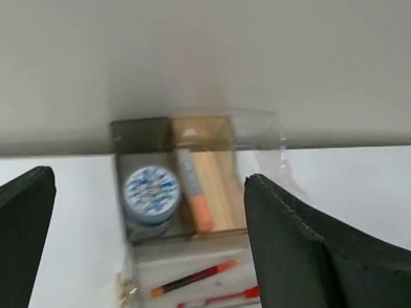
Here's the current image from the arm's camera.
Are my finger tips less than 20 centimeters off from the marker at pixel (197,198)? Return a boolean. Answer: false
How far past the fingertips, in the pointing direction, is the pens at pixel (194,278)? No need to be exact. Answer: 10 centimeters
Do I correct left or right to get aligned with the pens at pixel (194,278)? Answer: right
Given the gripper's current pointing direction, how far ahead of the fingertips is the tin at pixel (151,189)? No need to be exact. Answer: 16 centimeters
